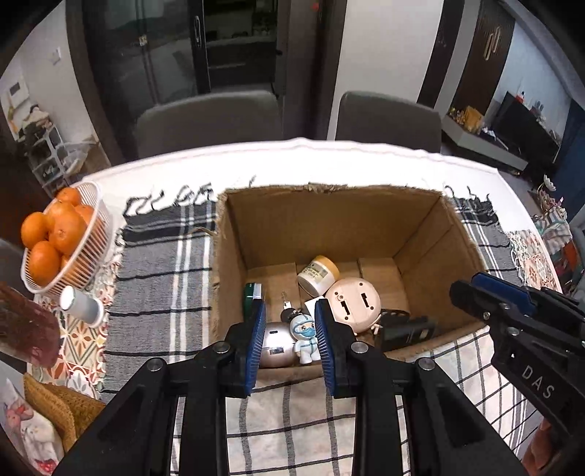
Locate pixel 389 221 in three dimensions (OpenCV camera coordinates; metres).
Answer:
(0.114, -0.031, 0.238)

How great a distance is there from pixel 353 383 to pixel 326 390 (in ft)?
0.677

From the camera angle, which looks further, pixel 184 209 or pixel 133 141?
pixel 133 141

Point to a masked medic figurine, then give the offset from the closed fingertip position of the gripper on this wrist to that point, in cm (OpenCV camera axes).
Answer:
[304,335], offset (1.5, 5.1, 8.1)

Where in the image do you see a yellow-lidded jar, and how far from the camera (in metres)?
[317, 275], 0.259 metres

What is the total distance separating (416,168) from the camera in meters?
0.469

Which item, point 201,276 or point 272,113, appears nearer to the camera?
point 201,276

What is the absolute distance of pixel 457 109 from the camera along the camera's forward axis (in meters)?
1.647

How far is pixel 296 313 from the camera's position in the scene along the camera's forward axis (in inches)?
9.19

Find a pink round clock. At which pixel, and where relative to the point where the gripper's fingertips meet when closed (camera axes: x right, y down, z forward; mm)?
(353, 302), offset (74, 27, 119)

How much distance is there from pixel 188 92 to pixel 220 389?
1.510m

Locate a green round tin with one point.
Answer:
(252, 295)

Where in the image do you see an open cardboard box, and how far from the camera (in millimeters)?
[329,223], 232 millimeters

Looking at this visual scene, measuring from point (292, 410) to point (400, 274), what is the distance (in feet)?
0.780

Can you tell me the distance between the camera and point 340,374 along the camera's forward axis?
0.068 m

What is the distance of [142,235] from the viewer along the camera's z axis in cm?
33.0

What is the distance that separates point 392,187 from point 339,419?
0.872 ft

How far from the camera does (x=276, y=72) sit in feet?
3.662

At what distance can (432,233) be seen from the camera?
225 millimetres

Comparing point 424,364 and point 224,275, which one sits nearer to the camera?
point 424,364

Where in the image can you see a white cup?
[82, 306]

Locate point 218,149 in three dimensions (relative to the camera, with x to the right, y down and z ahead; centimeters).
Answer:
(-16.4, -23.0, 46.5)

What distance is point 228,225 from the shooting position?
18.5cm
